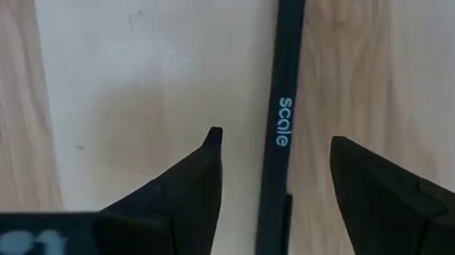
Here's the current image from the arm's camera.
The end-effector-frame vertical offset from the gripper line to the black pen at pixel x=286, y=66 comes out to 2.5cm up.
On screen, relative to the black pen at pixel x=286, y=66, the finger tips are lower.
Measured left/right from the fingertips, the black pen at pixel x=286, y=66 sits 0.3cm right.
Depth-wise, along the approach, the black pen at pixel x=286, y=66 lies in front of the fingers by 2.1cm.
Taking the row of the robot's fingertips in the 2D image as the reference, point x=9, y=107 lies above it.
